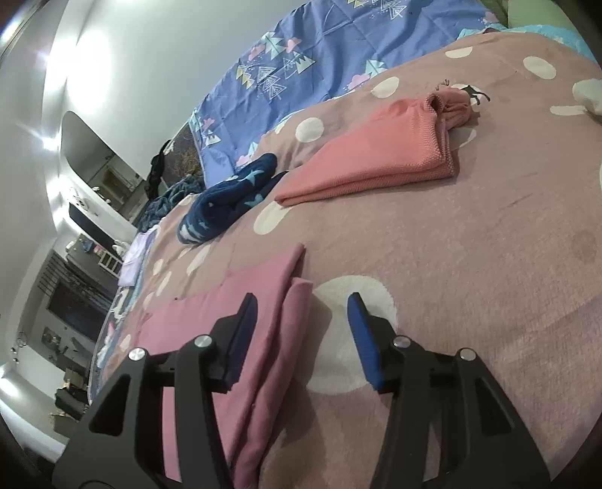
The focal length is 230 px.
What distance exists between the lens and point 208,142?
103.1 cm

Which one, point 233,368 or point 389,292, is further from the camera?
point 389,292

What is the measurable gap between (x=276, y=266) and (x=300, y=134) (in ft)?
1.302

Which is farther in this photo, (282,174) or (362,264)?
(282,174)

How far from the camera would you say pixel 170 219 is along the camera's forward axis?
0.834 metres

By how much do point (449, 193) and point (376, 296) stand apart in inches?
3.05

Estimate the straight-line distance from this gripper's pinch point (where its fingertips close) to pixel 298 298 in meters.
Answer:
0.005

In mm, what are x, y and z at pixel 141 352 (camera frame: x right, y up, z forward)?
(-59, -42, 63)

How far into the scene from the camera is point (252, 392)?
0.343 ft

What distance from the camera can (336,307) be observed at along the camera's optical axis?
0.415ft

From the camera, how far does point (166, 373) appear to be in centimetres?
6.2

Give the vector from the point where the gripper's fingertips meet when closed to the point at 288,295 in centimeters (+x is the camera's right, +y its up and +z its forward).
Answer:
(-0.9, 0.2, 0.8)

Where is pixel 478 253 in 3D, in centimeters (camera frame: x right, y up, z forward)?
(8.4, -0.7, 8.6)

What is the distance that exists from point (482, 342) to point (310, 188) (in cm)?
18.9

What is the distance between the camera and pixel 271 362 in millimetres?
115

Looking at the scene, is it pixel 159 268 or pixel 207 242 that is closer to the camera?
pixel 207 242

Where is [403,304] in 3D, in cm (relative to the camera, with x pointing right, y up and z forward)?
(4.9, -3.2, 10.1)

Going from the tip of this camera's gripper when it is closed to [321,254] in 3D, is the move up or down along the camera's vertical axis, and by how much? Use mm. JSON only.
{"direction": "up", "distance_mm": 26}

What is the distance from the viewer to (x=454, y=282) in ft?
0.290

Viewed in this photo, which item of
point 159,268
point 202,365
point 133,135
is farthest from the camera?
point 133,135

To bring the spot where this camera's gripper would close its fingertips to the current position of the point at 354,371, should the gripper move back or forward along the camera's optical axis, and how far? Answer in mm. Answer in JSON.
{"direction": "back", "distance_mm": 33}

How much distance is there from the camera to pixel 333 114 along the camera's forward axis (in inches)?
17.92

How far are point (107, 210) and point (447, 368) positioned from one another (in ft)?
11.508

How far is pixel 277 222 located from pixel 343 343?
6.36 inches

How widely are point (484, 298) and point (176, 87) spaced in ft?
5.096

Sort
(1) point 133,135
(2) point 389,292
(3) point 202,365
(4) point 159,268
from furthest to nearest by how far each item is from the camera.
(1) point 133,135 → (4) point 159,268 → (2) point 389,292 → (3) point 202,365

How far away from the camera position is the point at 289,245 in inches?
7.83
